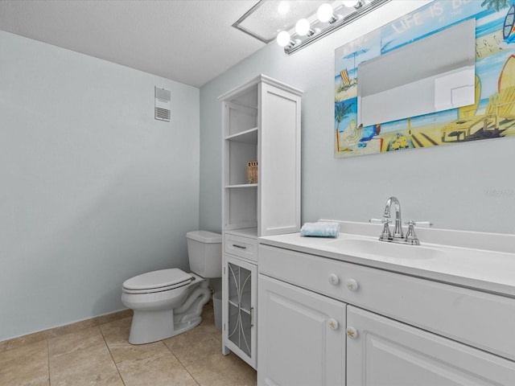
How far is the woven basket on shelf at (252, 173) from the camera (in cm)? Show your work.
Edges: (252, 160), (252, 183)
Physical span ≈ 16.3 cm
Span in pixels = 183 − 160 = 23 px
Focal length ≈ 270 px
Depth = focal length × physical span / span in pixels = 270 × 16.3 / 23 = 191.3 cm
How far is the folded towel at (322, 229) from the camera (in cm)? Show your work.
Edges: (300, 228), (339, 230)
Physical span ≈ 20.3 cm
Span in pixels = √((339 − 300)² + (230 − 228)²) = 39 px
Depth = focal length × physical span / span in pixels = 270 × 20.3 / 39 = 140.5 cm
